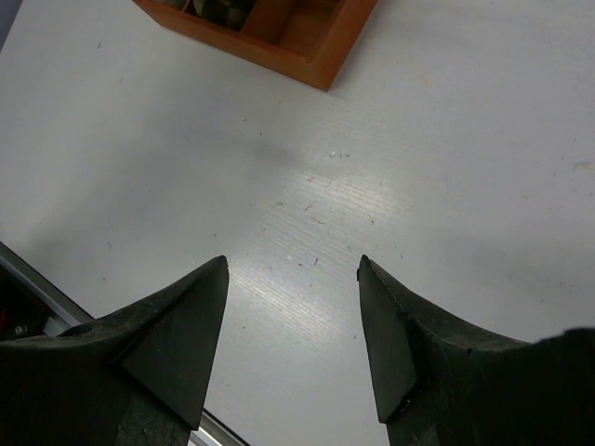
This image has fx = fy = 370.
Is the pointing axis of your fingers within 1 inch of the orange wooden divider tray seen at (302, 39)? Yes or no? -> No
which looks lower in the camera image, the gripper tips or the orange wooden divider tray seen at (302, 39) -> The gripper tips are lower in the camera image.
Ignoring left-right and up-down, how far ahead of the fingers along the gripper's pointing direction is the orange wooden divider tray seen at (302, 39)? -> About 12.0 inches, forward only.
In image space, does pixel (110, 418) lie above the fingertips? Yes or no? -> No.
